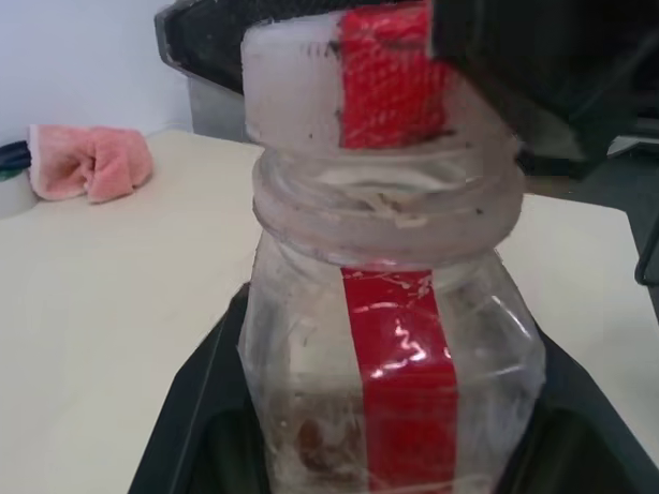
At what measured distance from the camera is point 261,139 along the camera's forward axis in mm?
61

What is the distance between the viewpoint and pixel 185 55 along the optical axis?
0.072 m

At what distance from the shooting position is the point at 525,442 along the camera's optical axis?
2.39 inches

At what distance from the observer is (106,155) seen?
0.556 meters

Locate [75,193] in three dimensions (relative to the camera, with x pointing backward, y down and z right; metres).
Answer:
(-0.567, -0.073, -0.343)

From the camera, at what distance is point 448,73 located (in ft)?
0.186

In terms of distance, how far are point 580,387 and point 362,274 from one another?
0.120 ft

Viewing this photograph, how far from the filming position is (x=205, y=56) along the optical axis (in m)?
0.074

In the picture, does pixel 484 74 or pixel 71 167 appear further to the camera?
pixel 71 167

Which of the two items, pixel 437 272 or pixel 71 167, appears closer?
pixel 437 272

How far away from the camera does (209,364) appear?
6.6 cm

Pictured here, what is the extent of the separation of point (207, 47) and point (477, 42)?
4.7 cm

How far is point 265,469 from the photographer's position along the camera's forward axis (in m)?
0.064

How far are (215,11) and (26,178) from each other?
23.33 inches

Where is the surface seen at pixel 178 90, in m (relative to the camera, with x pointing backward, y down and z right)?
(-0.849, -0.316, -0.304)

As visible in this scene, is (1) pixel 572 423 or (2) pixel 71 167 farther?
(2) pixel 71 167

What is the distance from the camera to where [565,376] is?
0.063 m

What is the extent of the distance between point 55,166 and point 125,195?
94 millimetres

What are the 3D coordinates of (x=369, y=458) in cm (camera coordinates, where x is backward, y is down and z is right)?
(-6.0, 3.0, 0.6)

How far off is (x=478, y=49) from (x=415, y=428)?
1.94 inches
